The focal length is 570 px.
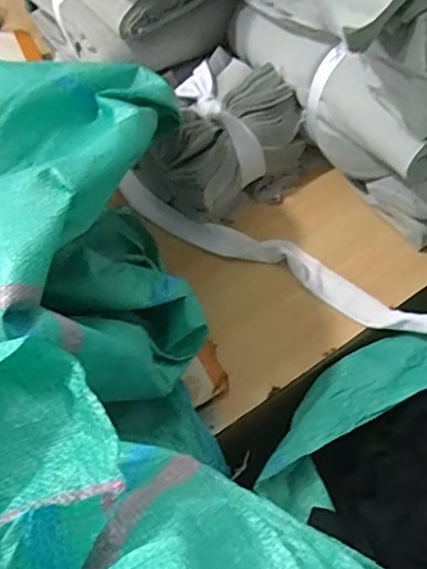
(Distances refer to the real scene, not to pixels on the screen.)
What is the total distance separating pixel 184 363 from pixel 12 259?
254 mm

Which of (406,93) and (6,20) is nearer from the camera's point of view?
(406,93)

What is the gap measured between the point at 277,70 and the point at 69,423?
631mm

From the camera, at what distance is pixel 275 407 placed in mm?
678

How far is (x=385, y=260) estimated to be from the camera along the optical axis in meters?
0.781

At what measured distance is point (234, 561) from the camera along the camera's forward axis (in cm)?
31.1

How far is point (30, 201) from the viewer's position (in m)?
0.416

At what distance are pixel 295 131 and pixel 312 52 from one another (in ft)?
0.363

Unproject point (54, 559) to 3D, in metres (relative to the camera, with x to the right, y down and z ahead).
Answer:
(-0.072, 0.124, 0.264)

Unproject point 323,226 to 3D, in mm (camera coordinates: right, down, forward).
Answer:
(161, -84, 825)

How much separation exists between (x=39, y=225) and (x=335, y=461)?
0.425 m

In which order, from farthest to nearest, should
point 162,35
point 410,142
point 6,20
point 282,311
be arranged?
1. point 6,20
2. point 162,35
3. point 282,311
4. point 410,142

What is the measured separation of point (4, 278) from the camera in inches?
15.42

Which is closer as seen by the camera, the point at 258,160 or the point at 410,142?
the point at 410,142

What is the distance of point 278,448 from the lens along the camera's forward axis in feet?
1.978

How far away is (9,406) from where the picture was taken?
1.022ft

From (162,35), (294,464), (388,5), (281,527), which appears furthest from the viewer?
(162,35)

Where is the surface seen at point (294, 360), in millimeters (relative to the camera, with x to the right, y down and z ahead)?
(101, 94, 708)

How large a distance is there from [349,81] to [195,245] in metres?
0.296

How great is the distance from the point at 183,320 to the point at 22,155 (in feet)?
0.723

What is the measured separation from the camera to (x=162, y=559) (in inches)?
10.54

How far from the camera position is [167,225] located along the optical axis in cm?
80.7

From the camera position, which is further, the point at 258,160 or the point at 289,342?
the point at 258,160
